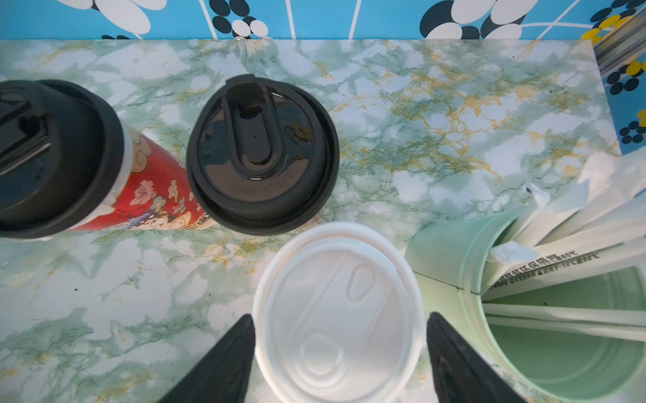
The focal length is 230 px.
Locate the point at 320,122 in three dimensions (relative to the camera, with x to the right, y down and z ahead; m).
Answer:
(-0.001, -0.044, 0.134)

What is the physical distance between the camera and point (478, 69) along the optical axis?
335 millimetres

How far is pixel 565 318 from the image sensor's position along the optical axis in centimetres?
15.6

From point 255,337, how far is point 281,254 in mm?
37

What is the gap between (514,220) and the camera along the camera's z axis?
144 millimetres

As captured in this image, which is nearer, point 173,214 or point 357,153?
point 173,214

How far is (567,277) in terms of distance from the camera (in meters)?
0.166

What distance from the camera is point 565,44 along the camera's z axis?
1.126ft

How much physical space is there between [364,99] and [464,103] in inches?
5.80

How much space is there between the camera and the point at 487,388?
0.059 m

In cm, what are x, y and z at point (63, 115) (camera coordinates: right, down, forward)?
(-13.4, -4.2, 12.5)

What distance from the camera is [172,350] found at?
0.271 metres

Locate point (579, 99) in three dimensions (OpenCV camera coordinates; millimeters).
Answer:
(390, -145, 323)

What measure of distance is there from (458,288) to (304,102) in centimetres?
15.3

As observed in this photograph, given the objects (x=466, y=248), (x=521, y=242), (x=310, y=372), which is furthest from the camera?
(x=466, y=248)

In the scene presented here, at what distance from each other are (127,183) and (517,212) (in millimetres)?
252

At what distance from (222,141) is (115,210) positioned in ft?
0.299

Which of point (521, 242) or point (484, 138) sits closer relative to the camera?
point (521, 242)

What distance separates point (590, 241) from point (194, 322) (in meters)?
0.365

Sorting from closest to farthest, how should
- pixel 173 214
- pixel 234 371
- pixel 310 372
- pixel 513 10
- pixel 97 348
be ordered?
1. pixel 234 371
2. pixel 310 372
3. pixel 173 214
4. pixel 97 348
5. pixel 513 10

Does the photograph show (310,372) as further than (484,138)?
No

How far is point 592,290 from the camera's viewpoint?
0.158 meters

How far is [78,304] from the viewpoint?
28.2 cm
